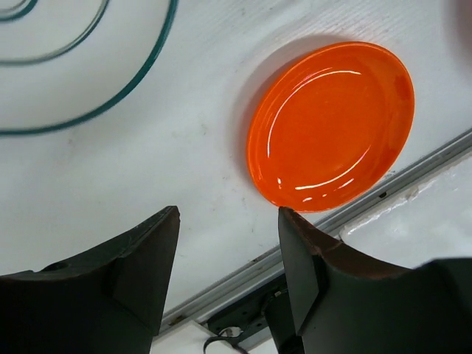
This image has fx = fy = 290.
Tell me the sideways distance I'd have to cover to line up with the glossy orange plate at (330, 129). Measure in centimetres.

Roughly 8.4 cm to the right.

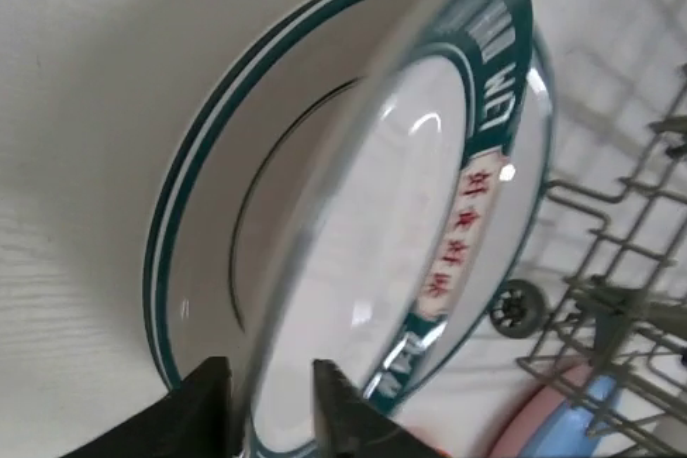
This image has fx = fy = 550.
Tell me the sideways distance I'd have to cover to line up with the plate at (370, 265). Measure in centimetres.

Roughly 3.8 cm to the right.

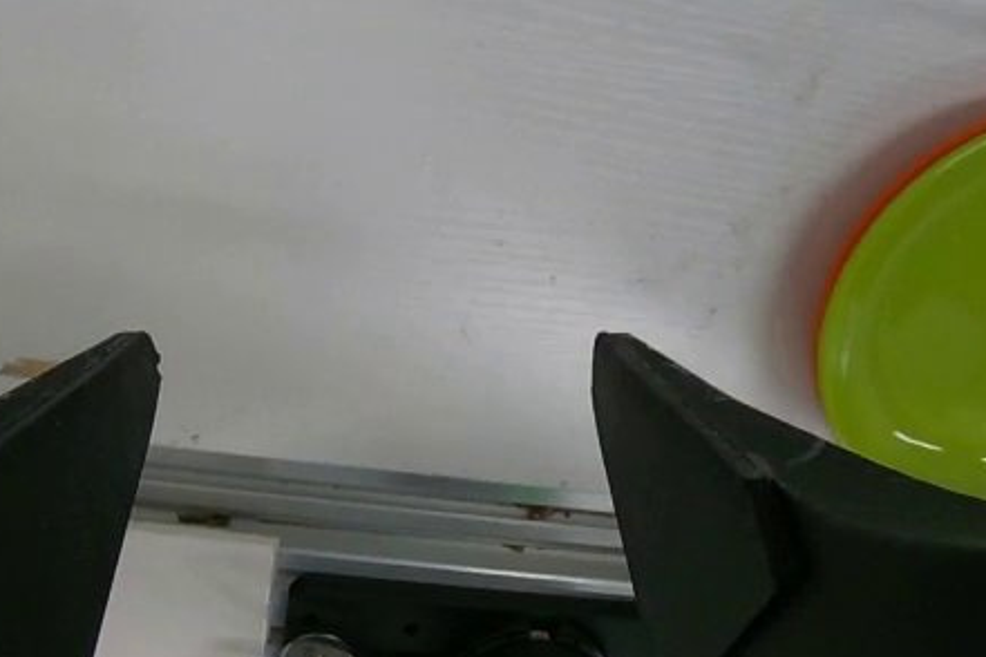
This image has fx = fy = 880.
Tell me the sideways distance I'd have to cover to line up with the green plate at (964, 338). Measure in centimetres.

Roughly 20.0 cm to the right.

